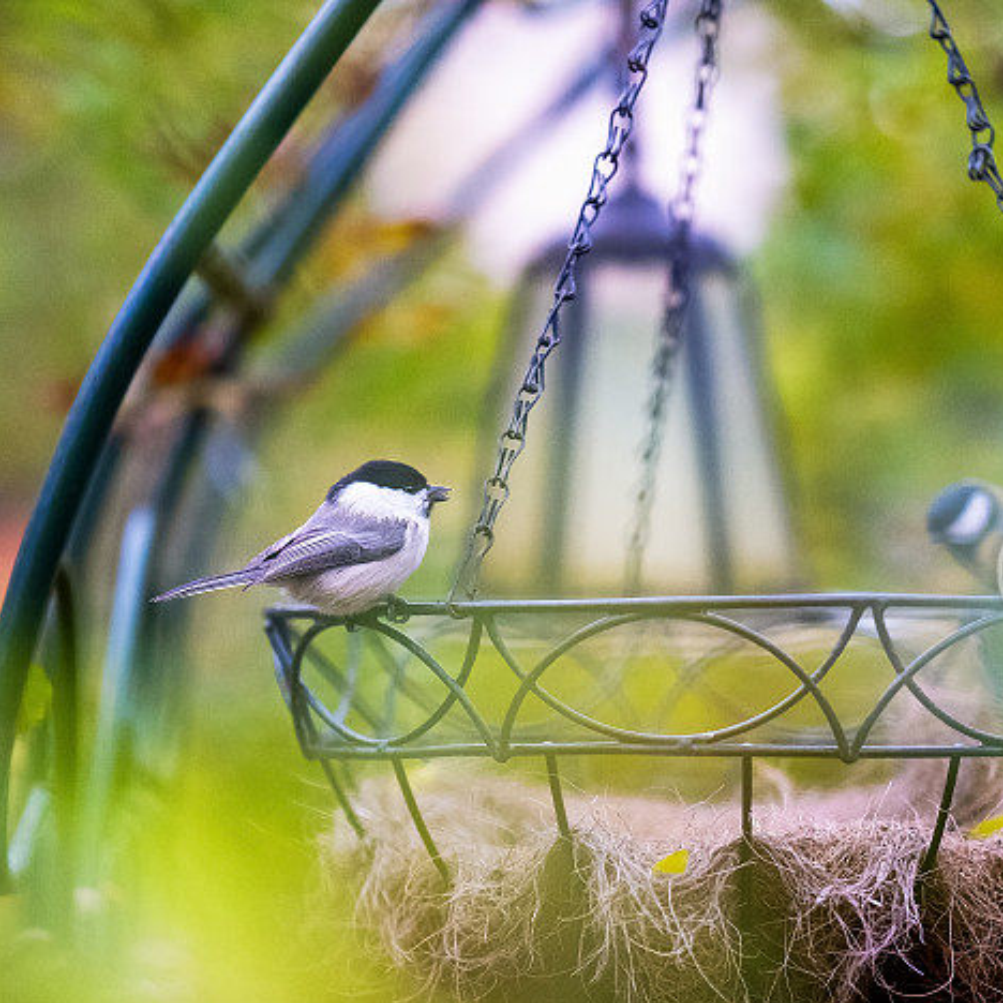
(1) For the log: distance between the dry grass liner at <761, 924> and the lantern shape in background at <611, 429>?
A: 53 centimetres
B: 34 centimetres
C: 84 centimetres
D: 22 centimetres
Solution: A
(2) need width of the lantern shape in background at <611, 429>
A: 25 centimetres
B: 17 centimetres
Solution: A
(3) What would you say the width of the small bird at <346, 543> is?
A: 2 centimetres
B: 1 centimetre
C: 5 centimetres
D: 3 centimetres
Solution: C
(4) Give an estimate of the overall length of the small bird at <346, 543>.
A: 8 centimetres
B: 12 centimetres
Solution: B
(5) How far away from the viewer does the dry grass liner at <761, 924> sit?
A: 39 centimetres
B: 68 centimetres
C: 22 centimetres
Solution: B
